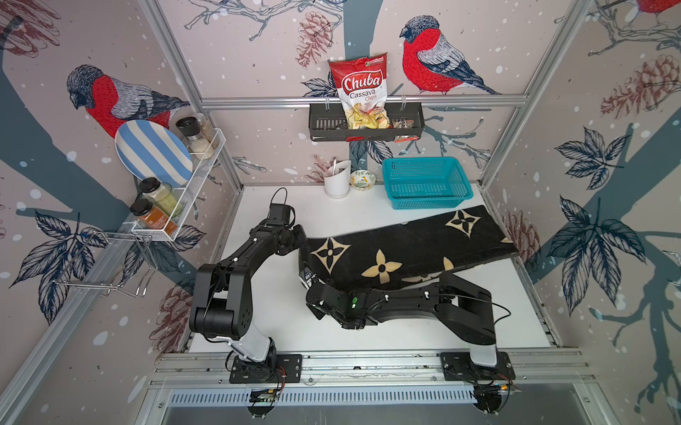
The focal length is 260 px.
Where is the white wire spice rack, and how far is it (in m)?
(158, 213), 0.638 m
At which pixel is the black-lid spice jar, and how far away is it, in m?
(189, 126), 0.796 m
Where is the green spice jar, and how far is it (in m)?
(161, 195), 0.657 m
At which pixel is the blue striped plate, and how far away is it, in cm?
(147, 149), 71.5 cm
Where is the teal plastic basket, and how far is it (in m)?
(421, 182), 1.243 m
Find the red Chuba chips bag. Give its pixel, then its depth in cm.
(360, 84), 81.1 cm
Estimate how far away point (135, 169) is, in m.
0.67
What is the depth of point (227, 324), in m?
0.46
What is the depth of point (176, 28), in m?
0.78
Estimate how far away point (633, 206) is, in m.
0.62
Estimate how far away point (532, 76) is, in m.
0.90
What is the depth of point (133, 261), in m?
0.69
